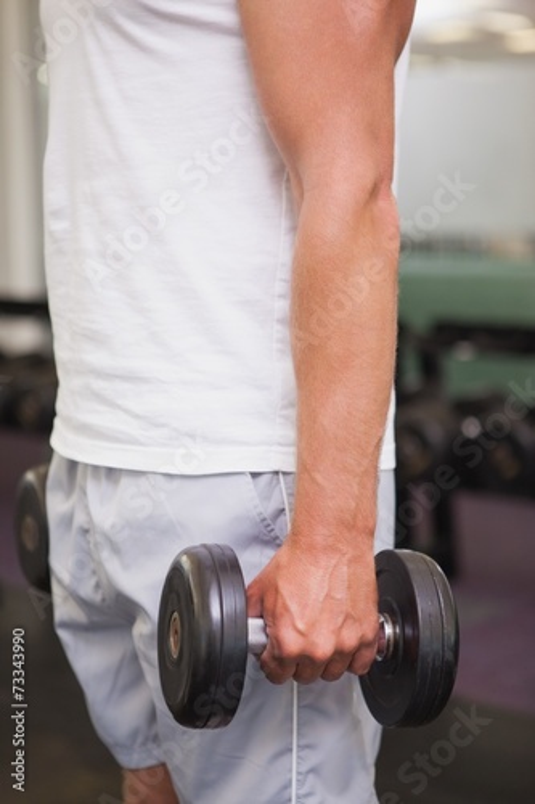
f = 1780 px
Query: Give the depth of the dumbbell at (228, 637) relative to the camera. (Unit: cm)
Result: 136.8
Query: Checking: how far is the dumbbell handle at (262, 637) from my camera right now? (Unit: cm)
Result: 139.2
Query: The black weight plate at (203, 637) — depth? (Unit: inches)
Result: 53.9
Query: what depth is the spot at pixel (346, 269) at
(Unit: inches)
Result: 53.7
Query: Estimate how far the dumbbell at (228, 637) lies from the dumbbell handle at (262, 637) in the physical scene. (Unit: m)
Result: 0.035
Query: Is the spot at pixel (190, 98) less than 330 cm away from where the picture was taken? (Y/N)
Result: Y
